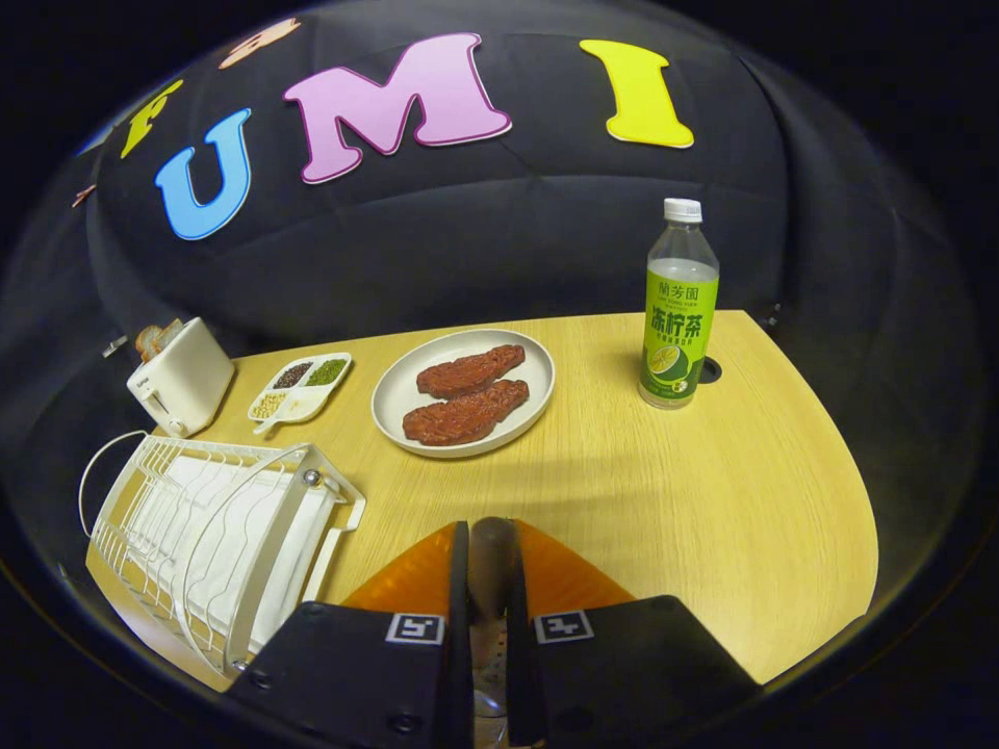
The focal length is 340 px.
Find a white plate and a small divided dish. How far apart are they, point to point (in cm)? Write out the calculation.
White plate: pixel (394, 398), depth ~ 37.9 cm
Small divided dish: pixel (293, 402), depth ~ 41.4 cm
Offset across the image ~ 16.0 cm
Depth offset = 41.4 - 37.9 = 3.5 cm
Total distance = sqrt(offset across the image**2 + depth offset**2) = sqrt(16.0**2 + 3.5**2) = 16.4 cm
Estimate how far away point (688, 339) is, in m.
0.239
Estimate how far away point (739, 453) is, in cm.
23.5
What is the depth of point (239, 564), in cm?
22.5
